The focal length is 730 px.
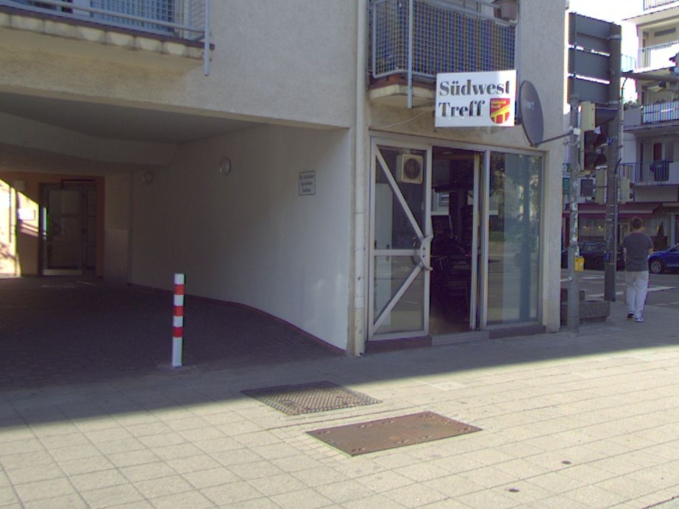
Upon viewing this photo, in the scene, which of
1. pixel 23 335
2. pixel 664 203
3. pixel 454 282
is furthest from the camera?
pixel 664 203

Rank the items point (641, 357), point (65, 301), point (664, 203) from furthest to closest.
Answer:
point (664, 203) → point (65, 301) → point (641, 357)

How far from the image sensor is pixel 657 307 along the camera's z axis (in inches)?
585

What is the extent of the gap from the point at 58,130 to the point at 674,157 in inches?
1313

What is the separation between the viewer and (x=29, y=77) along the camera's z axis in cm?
659

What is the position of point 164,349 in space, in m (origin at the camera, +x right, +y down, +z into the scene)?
(-1.93, 1.01, 8.21)

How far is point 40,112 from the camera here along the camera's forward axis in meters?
9.82

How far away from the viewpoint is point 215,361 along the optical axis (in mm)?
7921

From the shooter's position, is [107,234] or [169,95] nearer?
[169,95]

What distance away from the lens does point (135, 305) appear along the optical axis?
10935 mm

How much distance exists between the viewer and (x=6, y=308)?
10236 millimetres

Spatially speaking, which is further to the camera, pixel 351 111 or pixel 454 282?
pixel 454 282

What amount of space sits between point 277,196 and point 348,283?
6.43 ft

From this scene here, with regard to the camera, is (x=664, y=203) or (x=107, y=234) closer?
(x=107, y=234)

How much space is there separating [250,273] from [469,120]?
4049 mm

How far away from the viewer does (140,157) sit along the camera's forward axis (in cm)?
1278

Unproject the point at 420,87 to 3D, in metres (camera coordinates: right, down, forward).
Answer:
(0.94, -1.87, 8.42)

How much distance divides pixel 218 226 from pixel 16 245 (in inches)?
330

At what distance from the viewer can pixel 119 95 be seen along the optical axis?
7.03m

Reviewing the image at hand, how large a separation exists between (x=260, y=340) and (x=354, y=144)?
8.29ft

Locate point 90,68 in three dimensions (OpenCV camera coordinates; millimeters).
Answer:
(-2312, -1673, 6899)

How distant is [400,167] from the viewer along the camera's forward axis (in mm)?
9168

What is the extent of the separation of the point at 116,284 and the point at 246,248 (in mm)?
5051
